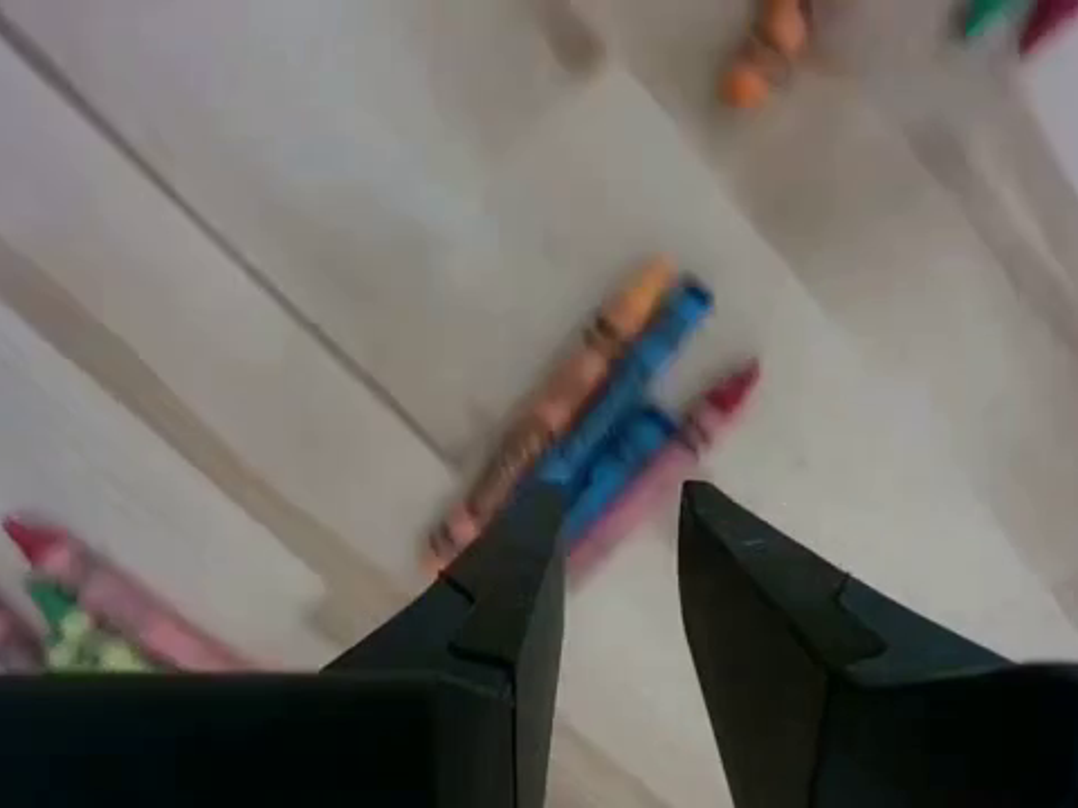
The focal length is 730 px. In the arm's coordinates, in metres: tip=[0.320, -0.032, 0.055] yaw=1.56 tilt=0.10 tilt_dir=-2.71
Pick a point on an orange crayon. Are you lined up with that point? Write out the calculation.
Orange crayon: at (573, 382)
Where the gripper would land: (631, 418)
Offset right in the image ≈ -0.013 m
Offset up in the image ≈ 0.008 m
Image right, in the arm's axes = (cos(yaw), sin(yaw)) = (cos(1.56), sin(1.56)) = (0.011, 1.000)
Image up, in the arm's axes = (-sin(yaw), cos(yaw)) = (-1.000, 0.011)
Move = offset right · image right + offset up · image up = -0.013 · (0.011, 1.000) + 0.008 · (-1.000, 0.011) = (-0.008, -0.013) m
New position = tip + move = (0.320, -0.032) + (-0.008, -0.013) = (0.312, -0.045) m
Length of the move = √((-0.008)² + (-0.013)²) = 0.015 m
Lined up (within 0.02 m)? 0.015 < 0.02, so yes
